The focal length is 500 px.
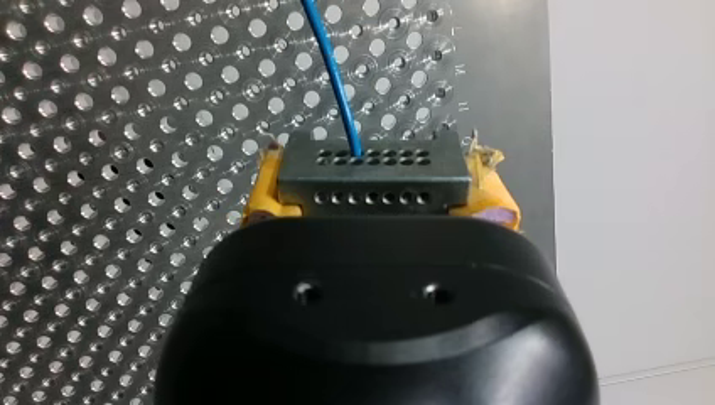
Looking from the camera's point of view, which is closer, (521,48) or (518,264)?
(518,264)

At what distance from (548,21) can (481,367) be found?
25.5cm

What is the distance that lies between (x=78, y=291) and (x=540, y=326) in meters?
0.317

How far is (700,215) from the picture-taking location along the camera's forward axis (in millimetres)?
327

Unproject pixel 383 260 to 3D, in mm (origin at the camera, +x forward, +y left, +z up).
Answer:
(78, -4, -8)

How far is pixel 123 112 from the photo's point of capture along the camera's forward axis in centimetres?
27.6

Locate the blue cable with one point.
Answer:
(333, 76)

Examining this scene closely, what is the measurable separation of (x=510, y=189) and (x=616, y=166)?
67 millimetres

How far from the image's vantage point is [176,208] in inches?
11.78

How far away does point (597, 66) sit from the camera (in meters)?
0.285

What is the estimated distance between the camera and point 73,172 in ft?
0.948

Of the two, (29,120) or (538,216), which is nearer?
(29,120)

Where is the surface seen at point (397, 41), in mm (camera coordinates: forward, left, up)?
(271, -22, 89)

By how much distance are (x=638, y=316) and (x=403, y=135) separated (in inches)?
8.38

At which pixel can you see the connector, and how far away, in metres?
(375, 174), 0.127 metres

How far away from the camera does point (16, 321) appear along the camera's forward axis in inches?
12.60

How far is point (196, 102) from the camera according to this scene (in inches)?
10.89

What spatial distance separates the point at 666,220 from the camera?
32.5cm

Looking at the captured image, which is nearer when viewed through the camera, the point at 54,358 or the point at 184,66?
the point at 184,66
